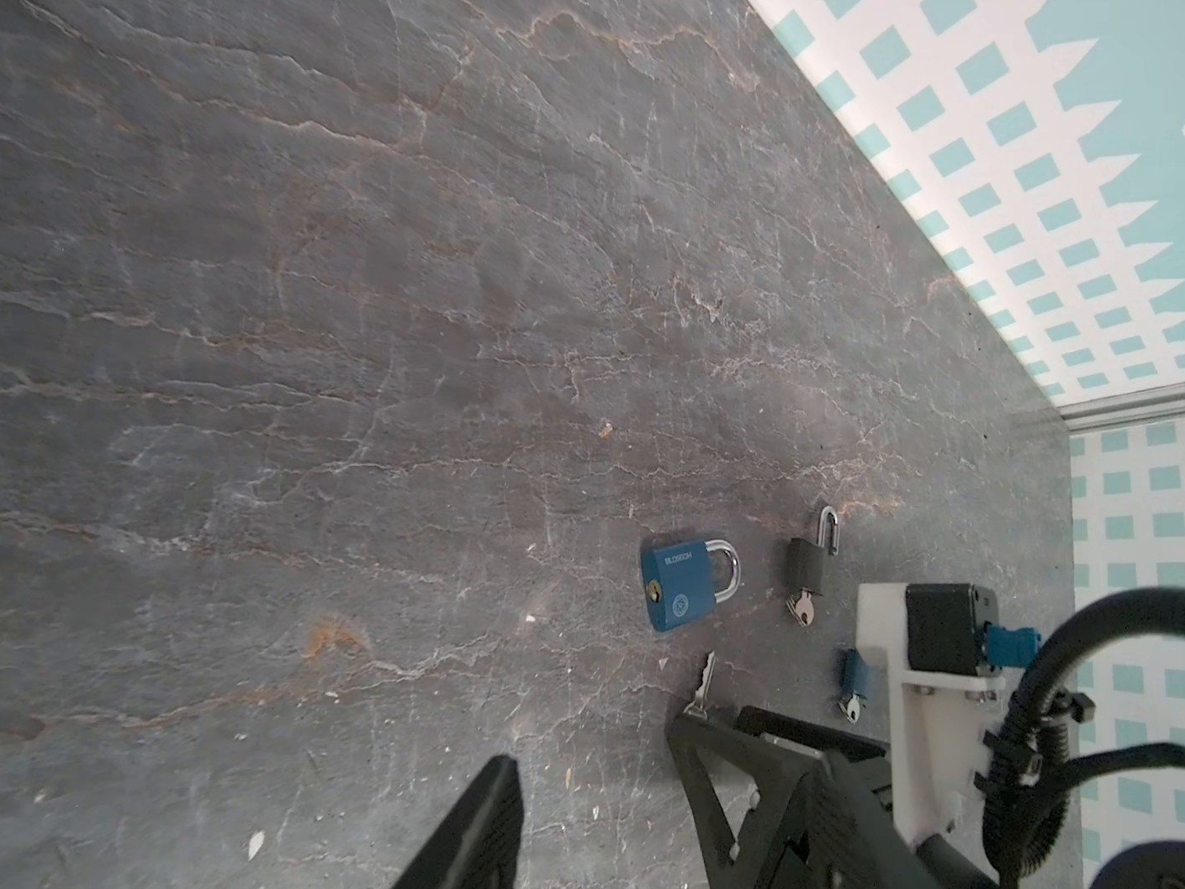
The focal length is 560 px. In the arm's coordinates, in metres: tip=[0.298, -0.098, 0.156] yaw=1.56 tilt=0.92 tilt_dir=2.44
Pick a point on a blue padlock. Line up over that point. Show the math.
Blue padlock: at (676, 570)
Spot straight below the gripper: (392, 683)
Offset right in the picture ≈ 0.124 m
Offset up in the picture ≈ 0.039 m
Picture right, in the arm's axes = (cos(yaw), sin(yaw)) = (cos(1.56), sin(1.56)) = (0.011, 1.000)
Picture up, in the arm's axes = (-sin(yaw), cos(yaw)) = (-1.000, 0.011)
Move = offset right * picture right + offset up * picture up = 0.124 * (0.011, 1.000) + 0.039 * (-1.000, 0.011) = (-0.038, 0.124) m
Target = tip + move = (0.298, -0.098) + (-0.038, 0.124) = (0.260, 0.026) m
Distance to move = sqrt((-0.038)^2 + 0.124^2) = 0.130 m
Lined up already (within 0.02 m)? 0.130 >= 0.02, so no
